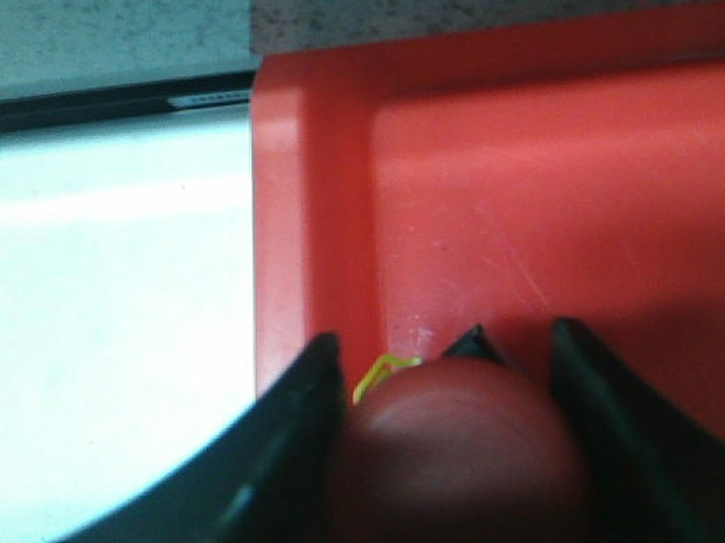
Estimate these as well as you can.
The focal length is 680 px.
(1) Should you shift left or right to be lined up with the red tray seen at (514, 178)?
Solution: right
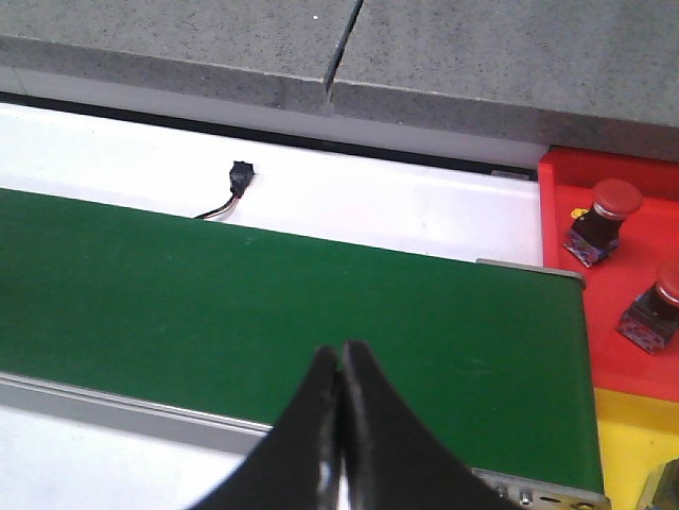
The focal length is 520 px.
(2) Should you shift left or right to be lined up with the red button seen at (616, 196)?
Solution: right
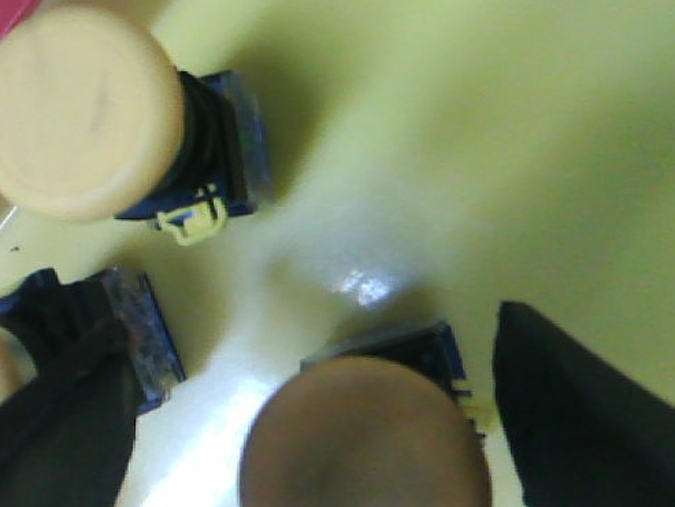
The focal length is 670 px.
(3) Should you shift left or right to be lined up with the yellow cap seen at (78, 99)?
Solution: left
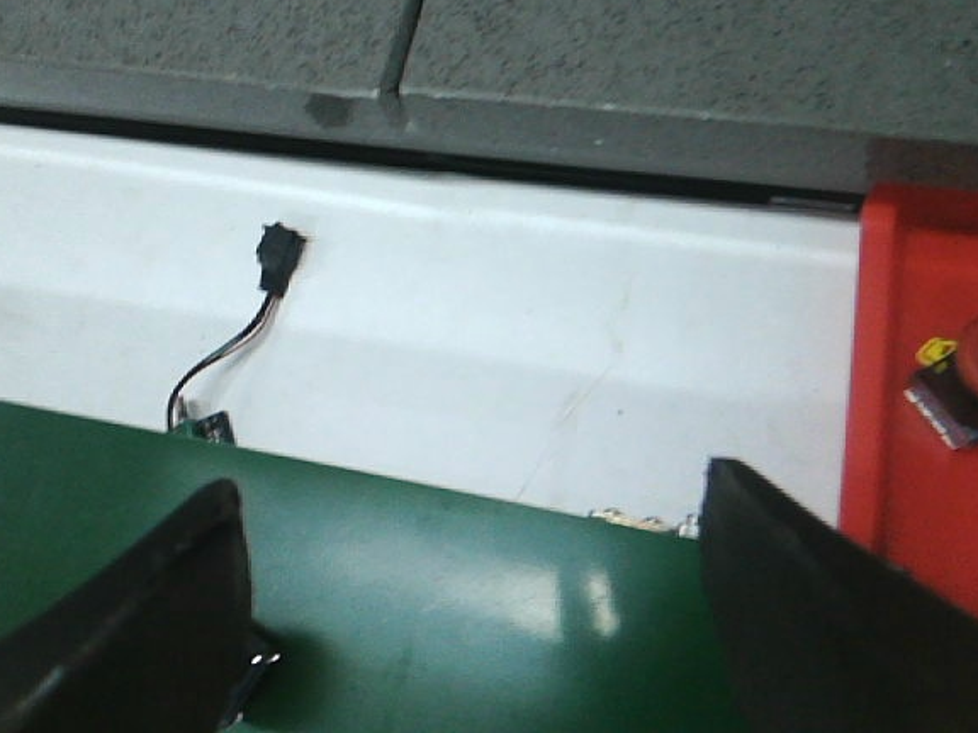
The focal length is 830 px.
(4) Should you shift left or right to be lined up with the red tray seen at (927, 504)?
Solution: right
